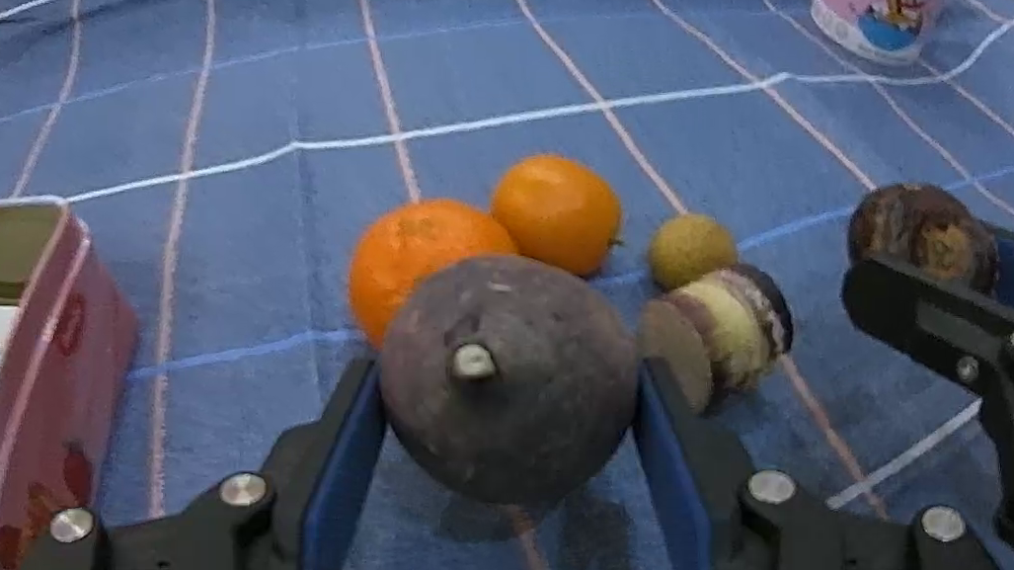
**Cutting a taut straight cable from the camera to each object, which object, the dark fruit at (x=510, y=371) or the small yellow fruit at (x=691, y=246), gets the shorter cable?**
the dark fruit

**If the gripper traveled in a straight line from the camera to each object, which trip would be longer, the small yellow fruit at (x=691, y=246) or the dark fruit at (x=510, y=371)?**
the small yellow fruit

**Trimming the picture strip by strip from its bottom, does the dark fruit at (x=510, y=371) survive longer than the small yellow fruit at (x=691, y=246)?**
no

**On a mirror-reversed display of this view, which side of the dark fruit at (x=510, y=371) would the small yellow fruit at (x=691, y=246) show up on, right or left?**
left

